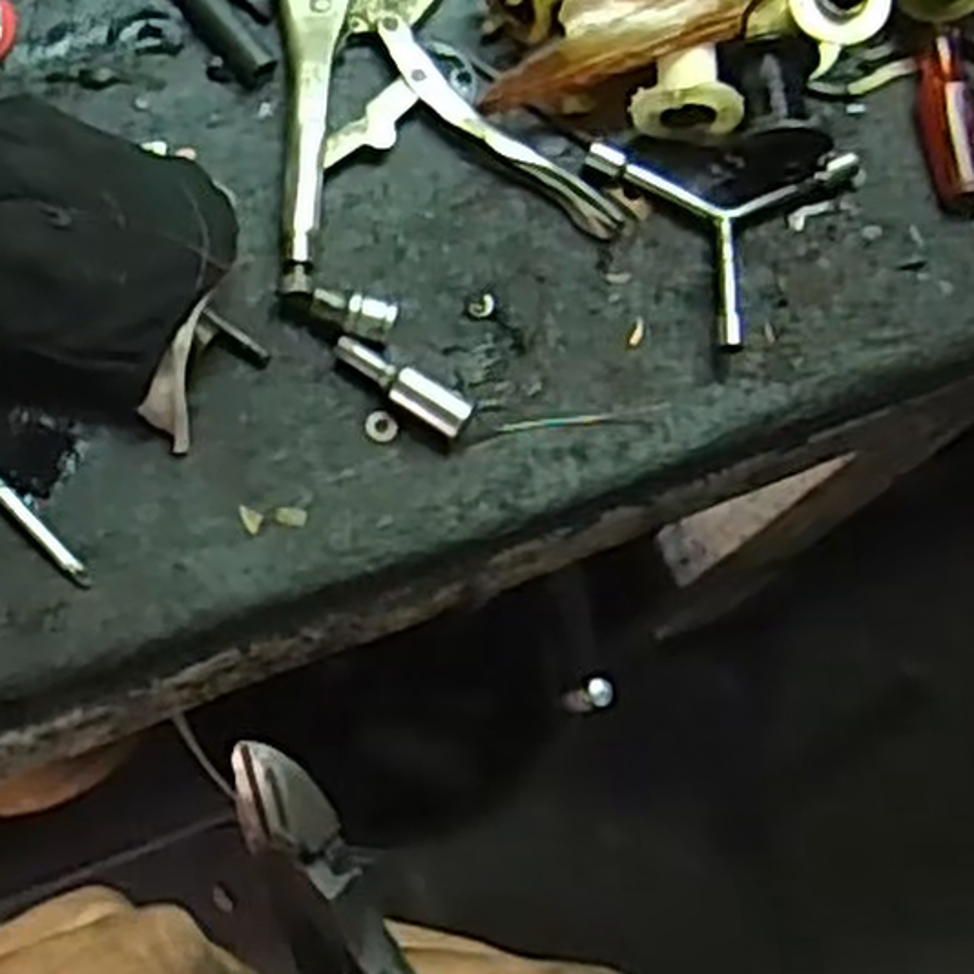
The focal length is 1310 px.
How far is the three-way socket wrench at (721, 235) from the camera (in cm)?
62.5
